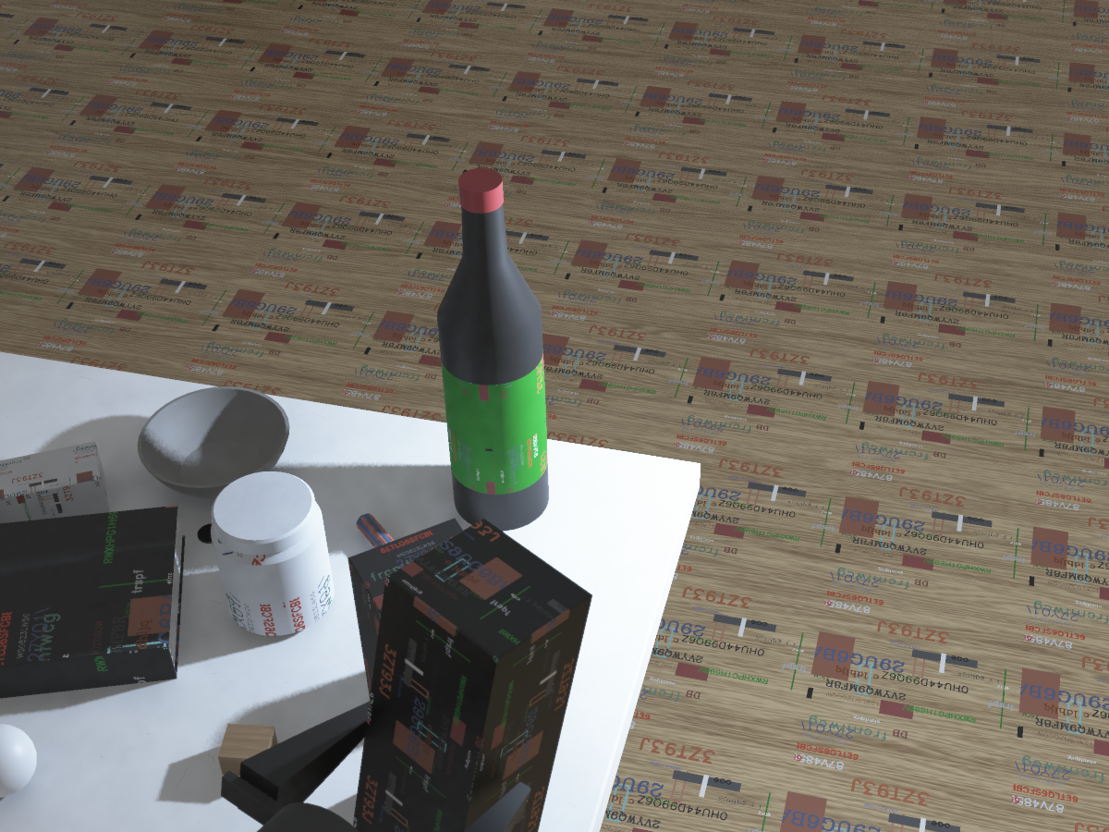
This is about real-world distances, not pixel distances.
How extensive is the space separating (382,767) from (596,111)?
7.800ft

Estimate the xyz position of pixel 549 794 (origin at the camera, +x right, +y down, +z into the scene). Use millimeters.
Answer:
(-3, 254, 1136)

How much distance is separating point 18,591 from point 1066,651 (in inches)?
52.83

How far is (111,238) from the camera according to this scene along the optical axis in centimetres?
280.8

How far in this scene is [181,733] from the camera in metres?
1.183

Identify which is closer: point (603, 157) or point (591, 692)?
point (591, 692)

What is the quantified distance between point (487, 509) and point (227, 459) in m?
0.232

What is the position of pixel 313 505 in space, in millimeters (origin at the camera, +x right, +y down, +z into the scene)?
(-172, 64, 1207)

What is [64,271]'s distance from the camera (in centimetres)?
274.4

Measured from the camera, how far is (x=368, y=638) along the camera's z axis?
3.371ft

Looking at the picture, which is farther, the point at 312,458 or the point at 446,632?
the point at 312,458

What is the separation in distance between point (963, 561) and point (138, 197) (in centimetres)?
153.2

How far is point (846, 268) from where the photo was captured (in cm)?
269.1

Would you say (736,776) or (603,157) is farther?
(603,157)

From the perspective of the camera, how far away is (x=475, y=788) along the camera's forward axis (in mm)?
763

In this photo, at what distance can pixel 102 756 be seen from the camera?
1.170m

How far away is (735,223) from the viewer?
2.793 meters

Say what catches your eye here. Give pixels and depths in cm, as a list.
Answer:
- bowl (213,439): 140.3 cm
- bottle (493,370): 121.4 cm
